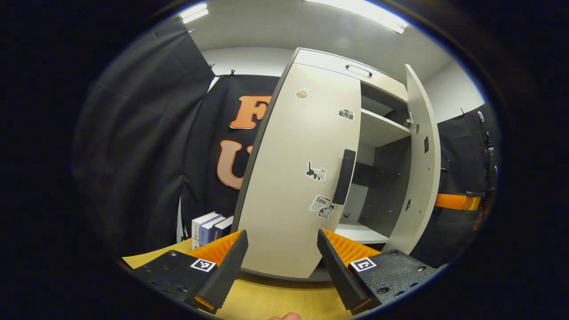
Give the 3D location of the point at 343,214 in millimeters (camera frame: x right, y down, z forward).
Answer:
(325, 322, 668)

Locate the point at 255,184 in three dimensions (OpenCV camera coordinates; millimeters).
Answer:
(-69, 64, 349)

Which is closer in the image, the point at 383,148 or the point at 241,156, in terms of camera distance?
the point at 383,148

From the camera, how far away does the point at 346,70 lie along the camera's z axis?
39.6 centimetres

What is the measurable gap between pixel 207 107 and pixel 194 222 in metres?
0.902

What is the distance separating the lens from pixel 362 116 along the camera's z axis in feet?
1.290

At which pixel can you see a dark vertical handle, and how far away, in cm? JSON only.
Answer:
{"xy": [344, 177], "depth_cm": 31.2}

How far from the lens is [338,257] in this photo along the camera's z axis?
8.2 cm

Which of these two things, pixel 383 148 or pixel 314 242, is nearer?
pixel 314 242

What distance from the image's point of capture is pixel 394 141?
0.489 meters

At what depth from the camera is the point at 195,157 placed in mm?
825

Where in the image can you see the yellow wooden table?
(271,298)

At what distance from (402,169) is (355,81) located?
0.416 meters

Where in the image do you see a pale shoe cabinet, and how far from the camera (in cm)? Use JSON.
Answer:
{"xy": [331, 62], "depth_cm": 40.4}

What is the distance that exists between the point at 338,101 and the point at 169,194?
1.035 m

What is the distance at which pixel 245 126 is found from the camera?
86.7 cm

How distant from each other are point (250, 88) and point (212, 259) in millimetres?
1128

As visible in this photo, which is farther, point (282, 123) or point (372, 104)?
point (372, 104)

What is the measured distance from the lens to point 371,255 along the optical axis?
7.1cm

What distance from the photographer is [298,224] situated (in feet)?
1.103
